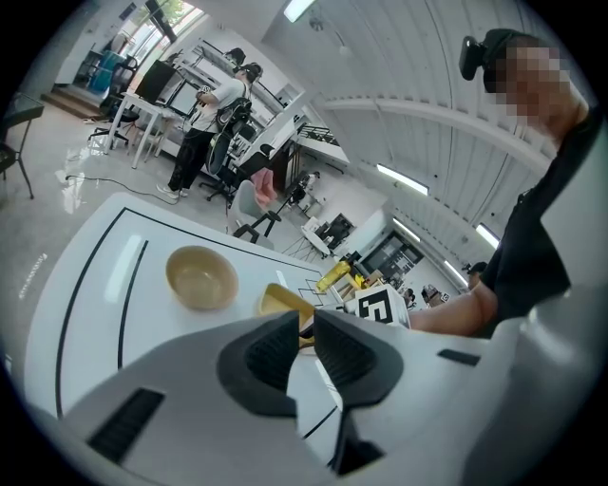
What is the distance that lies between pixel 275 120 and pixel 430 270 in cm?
612.5

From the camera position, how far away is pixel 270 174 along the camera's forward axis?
273.1cm

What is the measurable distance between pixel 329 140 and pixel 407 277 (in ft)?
17.99

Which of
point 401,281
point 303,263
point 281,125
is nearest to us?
point 303,263

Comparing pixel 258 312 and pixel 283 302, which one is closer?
pixel 258 312

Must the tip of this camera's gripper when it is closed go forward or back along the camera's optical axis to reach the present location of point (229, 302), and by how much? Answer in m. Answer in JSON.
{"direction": "forward", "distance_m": 0.084}

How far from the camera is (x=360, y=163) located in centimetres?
383.1

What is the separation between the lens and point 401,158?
238.8cm

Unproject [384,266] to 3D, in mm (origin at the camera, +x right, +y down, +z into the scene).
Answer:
(2771, 896, 4621)

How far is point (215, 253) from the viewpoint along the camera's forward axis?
24.0cm

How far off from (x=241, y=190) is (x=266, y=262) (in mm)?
733

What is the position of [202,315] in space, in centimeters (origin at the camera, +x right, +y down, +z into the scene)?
(-16.3, 12.0, 18.5)

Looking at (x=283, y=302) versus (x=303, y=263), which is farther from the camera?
(x=303, y=263)

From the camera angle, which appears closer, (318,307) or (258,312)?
(258,312)

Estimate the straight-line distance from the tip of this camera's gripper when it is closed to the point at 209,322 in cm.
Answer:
19.3

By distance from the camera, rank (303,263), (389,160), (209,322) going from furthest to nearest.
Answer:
(389,160), (303,263), (209,322)

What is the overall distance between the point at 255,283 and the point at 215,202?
219.7cm

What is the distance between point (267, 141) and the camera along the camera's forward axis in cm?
257.0

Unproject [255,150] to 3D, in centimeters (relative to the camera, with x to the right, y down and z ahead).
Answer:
(-102.5, -185.8, 257.4)

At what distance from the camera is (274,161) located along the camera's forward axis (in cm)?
475.5

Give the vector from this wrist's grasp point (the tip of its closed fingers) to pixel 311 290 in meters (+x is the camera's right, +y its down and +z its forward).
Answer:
(0.013, 0.126, 0.385)

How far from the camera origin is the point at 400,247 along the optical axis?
445.6cm

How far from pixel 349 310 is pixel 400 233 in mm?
5383

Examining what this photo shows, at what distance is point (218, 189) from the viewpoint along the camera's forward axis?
6.894 feet

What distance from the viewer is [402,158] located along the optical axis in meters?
2.36

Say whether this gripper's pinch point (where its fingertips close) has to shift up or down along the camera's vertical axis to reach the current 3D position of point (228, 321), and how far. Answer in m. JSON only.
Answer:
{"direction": "down", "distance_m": 0.086}

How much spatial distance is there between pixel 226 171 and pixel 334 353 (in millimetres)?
2540
